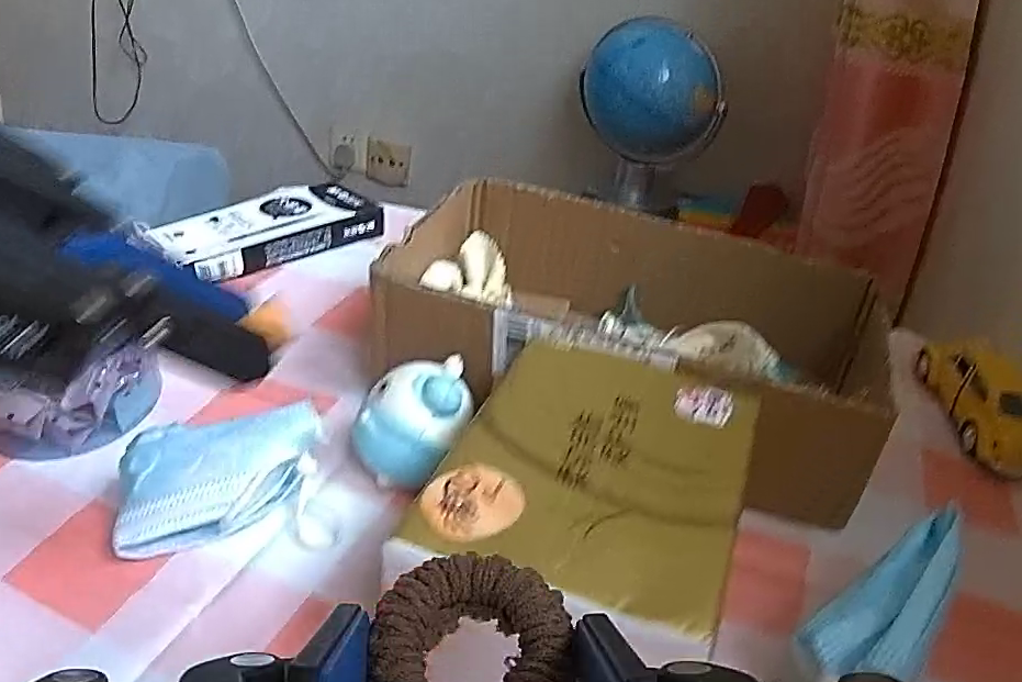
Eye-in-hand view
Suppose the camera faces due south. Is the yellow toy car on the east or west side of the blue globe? West.
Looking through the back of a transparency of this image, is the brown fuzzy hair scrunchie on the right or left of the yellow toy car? Right.
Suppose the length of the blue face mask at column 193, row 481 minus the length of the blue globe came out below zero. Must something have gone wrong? No.
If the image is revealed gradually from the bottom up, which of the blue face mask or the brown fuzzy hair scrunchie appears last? The blue face mask.
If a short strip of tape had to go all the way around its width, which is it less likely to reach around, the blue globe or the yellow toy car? The blue globe.
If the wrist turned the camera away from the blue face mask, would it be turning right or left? Right.
